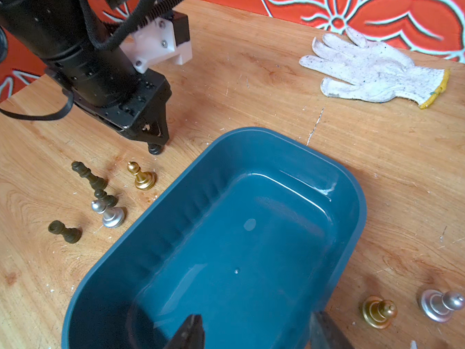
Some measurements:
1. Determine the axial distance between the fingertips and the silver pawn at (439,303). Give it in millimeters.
78 mm
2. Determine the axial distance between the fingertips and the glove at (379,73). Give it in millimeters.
335 mm
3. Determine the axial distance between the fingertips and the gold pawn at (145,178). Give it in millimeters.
220 mm
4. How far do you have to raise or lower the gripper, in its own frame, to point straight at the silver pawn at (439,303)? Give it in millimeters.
down 81 mm
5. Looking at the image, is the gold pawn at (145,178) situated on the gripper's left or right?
left
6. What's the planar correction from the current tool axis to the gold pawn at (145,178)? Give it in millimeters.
left 151 mm; down 34 mm
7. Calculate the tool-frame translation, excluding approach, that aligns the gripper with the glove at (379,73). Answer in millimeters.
right 186 mm; up 81 mm
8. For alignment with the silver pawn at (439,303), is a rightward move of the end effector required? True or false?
true
